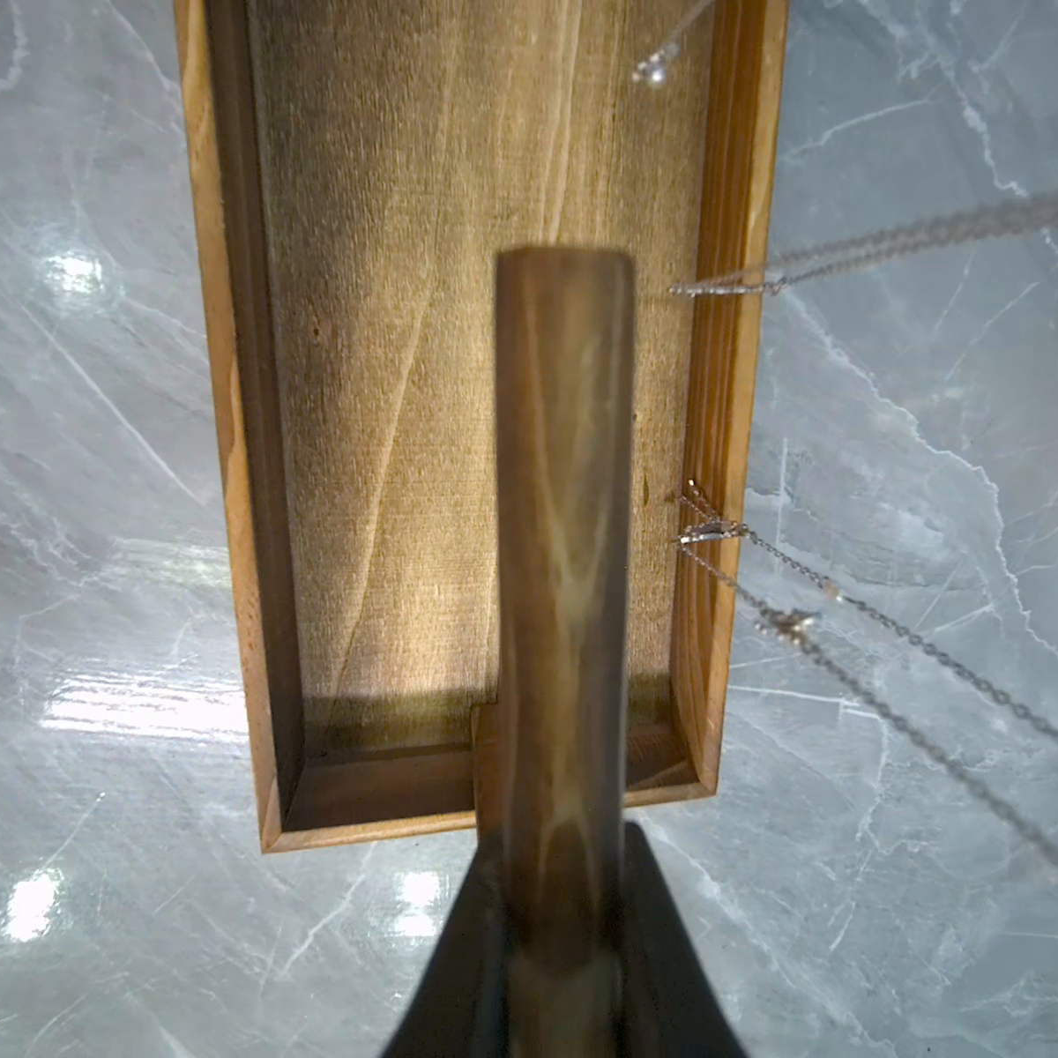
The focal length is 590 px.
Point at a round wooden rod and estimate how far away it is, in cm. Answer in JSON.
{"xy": [561, 292], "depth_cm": 6.2}
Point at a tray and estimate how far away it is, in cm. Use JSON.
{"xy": [408, 137], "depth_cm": 17.8}
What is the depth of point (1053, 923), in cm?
31.7
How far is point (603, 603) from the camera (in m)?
0.071
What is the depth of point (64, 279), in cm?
17.2
